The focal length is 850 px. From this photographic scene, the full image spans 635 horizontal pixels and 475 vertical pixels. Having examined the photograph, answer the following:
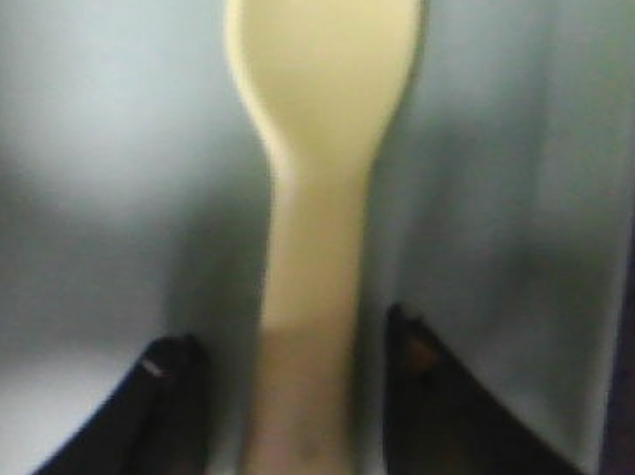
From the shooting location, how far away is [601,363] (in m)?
0.119

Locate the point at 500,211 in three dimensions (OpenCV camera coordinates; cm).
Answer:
(2.4, -0.3, 11.1)

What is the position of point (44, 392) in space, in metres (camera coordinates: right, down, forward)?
(-0.039, 0.022, 0.123)

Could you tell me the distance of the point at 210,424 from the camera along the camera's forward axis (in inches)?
4.79

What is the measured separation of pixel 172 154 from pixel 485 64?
41 millimetres

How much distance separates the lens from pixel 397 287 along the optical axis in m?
0.116

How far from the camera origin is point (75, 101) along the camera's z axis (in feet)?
0.354

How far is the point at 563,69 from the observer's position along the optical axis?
105mm

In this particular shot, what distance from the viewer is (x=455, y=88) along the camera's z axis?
10.6cm

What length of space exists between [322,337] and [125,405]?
2.8 cm

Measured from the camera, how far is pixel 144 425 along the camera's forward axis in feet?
0.293

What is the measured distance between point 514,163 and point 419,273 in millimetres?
19

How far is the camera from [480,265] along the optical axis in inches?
4.50

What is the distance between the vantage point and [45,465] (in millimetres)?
83

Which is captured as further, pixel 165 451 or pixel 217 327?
pixel 217 327

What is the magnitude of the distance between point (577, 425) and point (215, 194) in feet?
0.192

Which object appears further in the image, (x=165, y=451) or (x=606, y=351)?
(x=606, y=351)

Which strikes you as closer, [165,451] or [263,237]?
[165,451]

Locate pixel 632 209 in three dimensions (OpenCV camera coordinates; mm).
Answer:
(40, -4, 112)

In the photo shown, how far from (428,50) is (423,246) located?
2.6cm

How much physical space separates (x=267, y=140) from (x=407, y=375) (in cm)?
3.3
